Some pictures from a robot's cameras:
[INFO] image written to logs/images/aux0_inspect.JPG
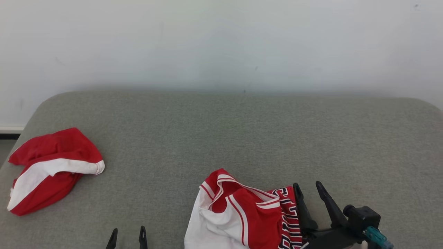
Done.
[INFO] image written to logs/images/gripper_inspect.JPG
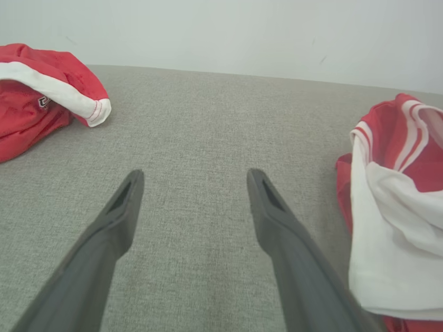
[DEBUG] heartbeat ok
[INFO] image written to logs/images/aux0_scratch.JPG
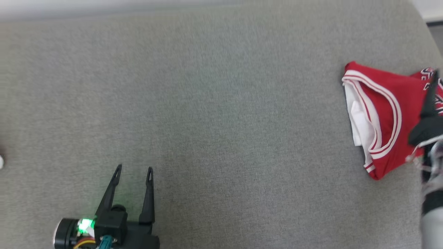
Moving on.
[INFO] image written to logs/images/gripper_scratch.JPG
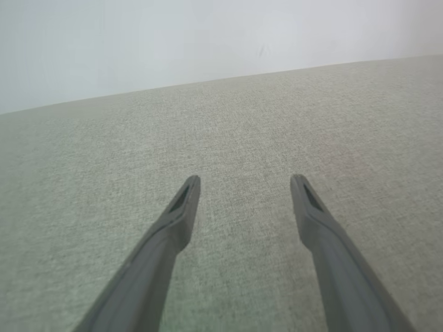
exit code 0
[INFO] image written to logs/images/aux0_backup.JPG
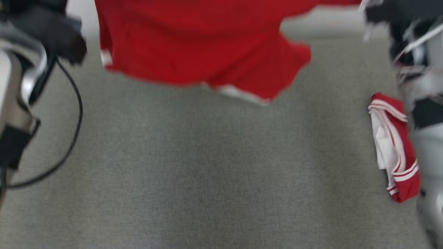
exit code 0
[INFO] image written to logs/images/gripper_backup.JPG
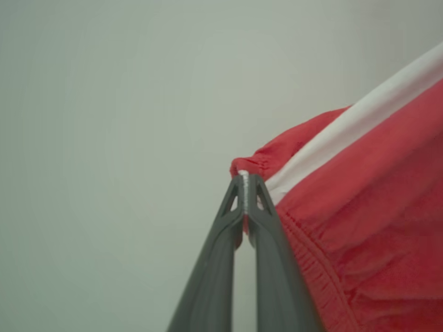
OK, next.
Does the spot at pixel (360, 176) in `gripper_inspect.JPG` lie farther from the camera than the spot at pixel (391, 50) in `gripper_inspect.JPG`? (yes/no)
no

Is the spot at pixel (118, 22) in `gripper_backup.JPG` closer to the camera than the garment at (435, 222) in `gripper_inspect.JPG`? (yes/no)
no

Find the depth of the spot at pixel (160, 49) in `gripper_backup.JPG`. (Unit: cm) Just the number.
39.7

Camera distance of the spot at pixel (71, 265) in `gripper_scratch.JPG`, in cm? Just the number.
12.0

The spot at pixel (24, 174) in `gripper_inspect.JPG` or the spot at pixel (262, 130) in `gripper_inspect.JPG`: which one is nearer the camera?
spot at pixel (24, 174) in `gripper_inspect.JPG`

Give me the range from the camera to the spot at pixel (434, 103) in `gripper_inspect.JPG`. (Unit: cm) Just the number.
40.5

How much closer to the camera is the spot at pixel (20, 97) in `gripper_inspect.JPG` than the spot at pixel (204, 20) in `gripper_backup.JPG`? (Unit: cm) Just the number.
20.2

